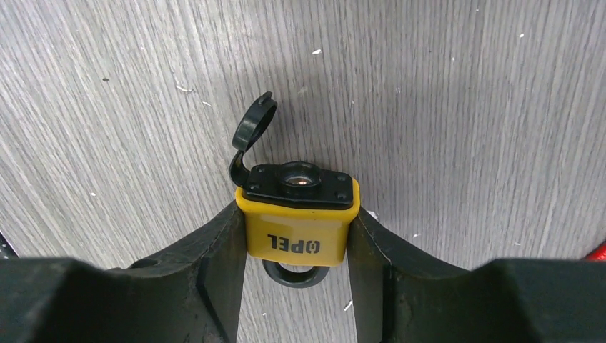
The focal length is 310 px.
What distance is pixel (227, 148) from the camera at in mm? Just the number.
138
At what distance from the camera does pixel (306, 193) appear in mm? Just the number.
118
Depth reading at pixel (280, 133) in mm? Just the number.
135
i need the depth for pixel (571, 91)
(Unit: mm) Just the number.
127
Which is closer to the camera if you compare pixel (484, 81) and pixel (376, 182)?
pixel (484, 81)
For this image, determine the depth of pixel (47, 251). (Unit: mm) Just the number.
164
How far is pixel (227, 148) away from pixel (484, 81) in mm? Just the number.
112
